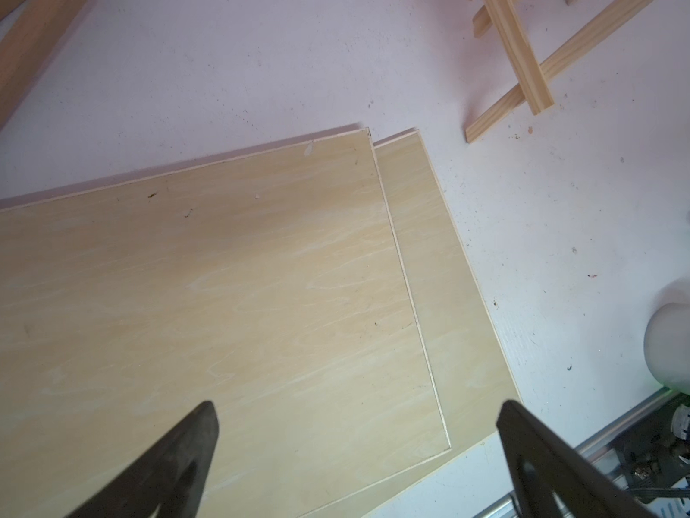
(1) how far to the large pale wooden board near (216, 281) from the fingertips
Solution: ~20.8 cm
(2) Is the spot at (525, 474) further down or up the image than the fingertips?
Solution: down
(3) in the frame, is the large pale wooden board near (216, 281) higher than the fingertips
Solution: yes
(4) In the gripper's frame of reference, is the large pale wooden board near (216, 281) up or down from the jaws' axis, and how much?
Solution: down by 4.8 cm
